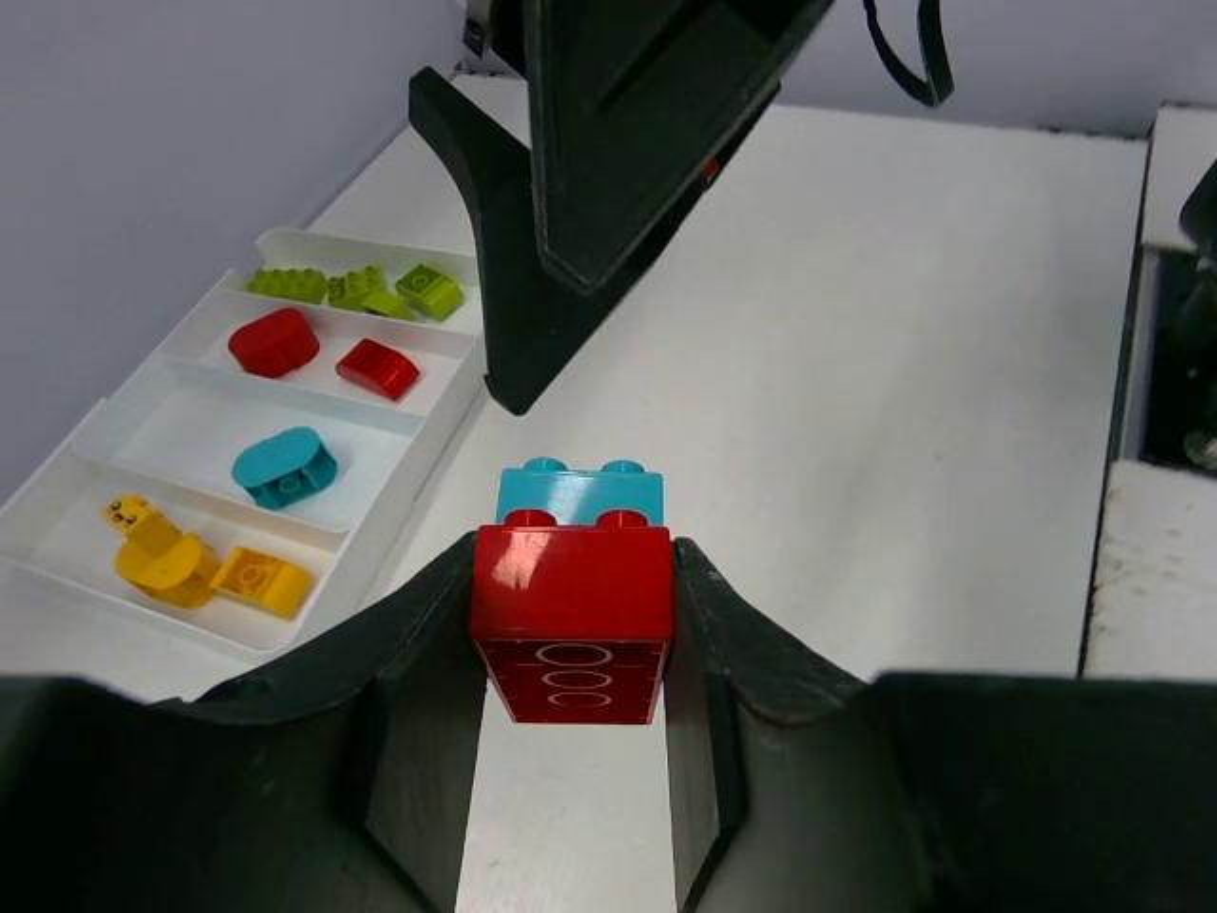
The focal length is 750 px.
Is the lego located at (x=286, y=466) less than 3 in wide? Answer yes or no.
Yes.

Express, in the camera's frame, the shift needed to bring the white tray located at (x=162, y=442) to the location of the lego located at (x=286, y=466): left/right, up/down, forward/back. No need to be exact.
Right: 5 in / down: 1 in / back: 3 in.

